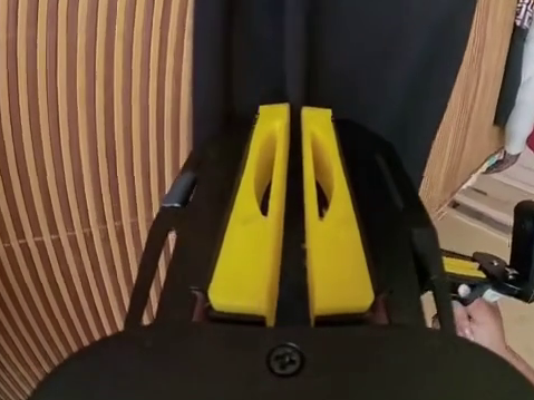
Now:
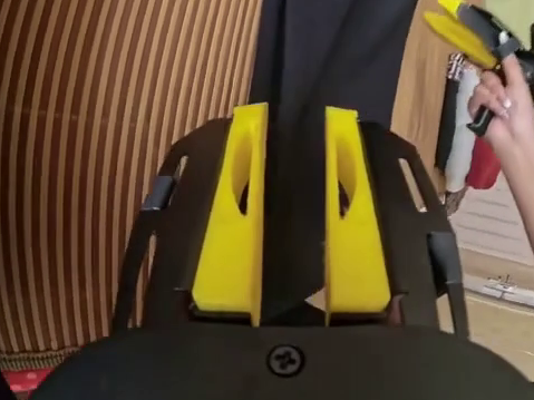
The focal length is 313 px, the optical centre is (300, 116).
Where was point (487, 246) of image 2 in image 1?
out of view
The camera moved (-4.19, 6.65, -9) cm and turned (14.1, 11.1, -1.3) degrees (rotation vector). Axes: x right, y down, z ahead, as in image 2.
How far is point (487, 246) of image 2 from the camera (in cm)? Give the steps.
Match in image 1: out of view, so can't triangulate
Depth ~ 230.5 cm
